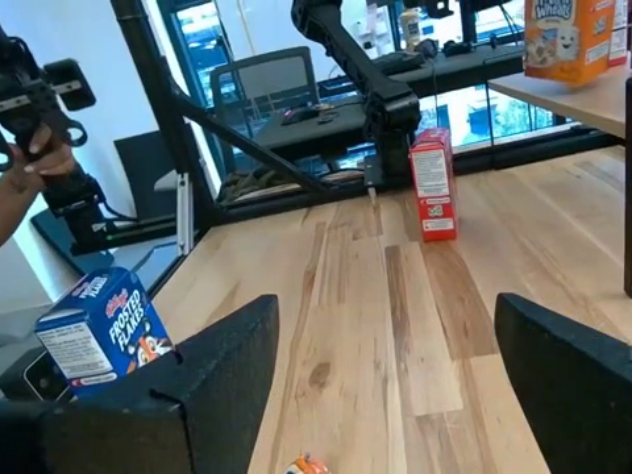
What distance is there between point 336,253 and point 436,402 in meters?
0.294

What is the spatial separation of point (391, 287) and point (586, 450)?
393 mm

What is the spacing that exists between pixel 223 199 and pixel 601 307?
2.251 ft

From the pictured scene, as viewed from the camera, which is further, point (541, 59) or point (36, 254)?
point (36, 254)

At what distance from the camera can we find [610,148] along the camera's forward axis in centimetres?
66.7

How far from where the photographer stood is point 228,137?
0.740 metres

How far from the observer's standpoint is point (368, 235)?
1.971 ft

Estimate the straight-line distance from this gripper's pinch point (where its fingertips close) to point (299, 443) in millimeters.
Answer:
238

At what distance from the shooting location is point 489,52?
3.731 ft

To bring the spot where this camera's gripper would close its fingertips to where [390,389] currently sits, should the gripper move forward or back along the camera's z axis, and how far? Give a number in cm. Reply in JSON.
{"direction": "forward", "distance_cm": 22.0}

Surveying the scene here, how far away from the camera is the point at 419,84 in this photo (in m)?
1.049

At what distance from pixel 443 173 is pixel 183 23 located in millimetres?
3585

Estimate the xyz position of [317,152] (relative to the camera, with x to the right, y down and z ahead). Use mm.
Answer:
(8, -221, 1118)

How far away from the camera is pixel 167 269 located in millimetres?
678

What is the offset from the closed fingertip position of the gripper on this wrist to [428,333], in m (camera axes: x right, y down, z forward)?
(0.081, 0.067, 0.265)

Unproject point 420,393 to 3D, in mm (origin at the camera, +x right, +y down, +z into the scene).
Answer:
(79, 117, 315)

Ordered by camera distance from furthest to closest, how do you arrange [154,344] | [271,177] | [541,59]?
1. [271,177]
2. [541,59]
3. [154,344]

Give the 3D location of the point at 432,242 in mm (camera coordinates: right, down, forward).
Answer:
(147, 7, 529)

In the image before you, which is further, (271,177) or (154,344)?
(271,177)

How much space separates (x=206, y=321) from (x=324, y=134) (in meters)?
0.710

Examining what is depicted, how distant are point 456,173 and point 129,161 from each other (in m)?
3.490

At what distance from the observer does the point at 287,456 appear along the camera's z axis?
29.8 cm

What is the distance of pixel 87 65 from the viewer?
3454 mm

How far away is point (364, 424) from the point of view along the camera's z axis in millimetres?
304

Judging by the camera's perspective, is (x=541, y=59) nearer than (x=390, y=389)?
No

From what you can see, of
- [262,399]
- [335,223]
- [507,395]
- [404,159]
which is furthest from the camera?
[404,159]

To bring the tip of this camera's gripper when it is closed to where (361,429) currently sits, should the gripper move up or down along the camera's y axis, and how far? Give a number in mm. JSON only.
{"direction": "down", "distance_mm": 118}
